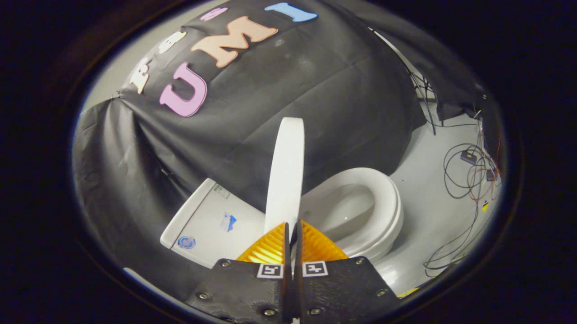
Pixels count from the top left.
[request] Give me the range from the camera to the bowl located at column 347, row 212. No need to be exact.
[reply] 45 centimetres
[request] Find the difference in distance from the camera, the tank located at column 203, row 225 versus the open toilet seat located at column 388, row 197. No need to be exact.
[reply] 5 centimetres
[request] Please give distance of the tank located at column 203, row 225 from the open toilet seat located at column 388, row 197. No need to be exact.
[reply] 49 centimetres
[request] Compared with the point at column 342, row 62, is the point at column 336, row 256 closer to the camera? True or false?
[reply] true
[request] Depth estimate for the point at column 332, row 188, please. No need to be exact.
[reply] 46 centimetres
